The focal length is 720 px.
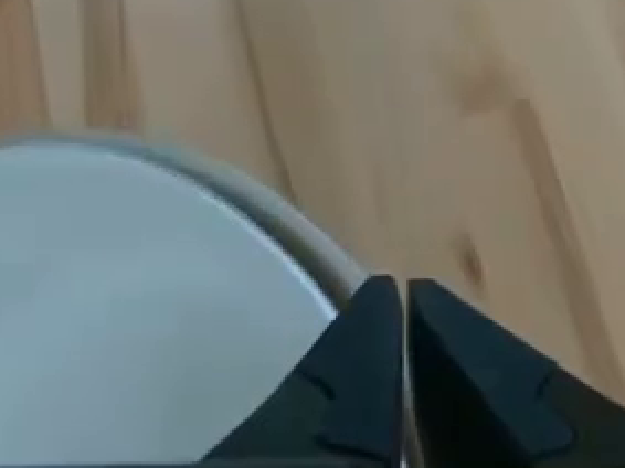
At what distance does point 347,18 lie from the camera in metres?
0.335

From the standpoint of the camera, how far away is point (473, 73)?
0.325 metres

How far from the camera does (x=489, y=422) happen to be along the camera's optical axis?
70 mm

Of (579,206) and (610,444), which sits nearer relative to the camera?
(610,444)

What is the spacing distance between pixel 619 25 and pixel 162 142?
218mm

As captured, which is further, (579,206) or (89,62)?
(89,62)

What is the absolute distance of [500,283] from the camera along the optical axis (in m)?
0.308

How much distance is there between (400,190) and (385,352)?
0.799 ft

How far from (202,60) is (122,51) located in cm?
3.9

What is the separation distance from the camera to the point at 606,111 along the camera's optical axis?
316 millimetres

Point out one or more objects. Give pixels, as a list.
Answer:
- top white bowl [25, 332]

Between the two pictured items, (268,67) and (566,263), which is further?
(268,67)

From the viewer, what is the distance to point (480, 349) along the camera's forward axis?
0.267 ft

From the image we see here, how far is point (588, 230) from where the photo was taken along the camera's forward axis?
1.012 feet

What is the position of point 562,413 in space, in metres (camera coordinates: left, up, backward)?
(-0.023, -0.017, -0.066)

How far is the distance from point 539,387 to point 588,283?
0.252m

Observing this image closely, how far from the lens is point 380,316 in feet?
0.296

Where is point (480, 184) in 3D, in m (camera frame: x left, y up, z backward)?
(-0.075, 0.022, -0.316)
